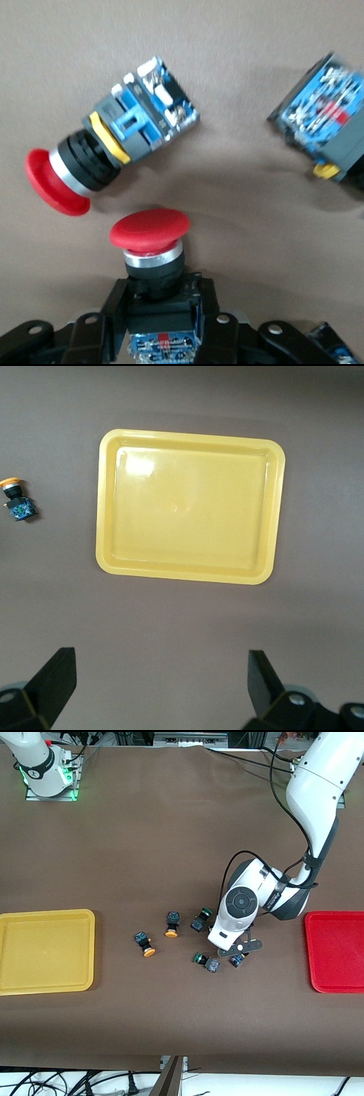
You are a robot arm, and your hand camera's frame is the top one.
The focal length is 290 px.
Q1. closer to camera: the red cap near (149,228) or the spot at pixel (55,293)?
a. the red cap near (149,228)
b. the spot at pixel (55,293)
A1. a

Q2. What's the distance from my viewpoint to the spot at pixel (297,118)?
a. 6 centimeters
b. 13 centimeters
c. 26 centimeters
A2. b

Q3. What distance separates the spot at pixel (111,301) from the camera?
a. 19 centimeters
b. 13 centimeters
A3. b

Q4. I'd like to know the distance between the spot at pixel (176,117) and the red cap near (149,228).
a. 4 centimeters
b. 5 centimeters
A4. b

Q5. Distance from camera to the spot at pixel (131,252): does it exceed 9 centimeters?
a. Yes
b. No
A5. a

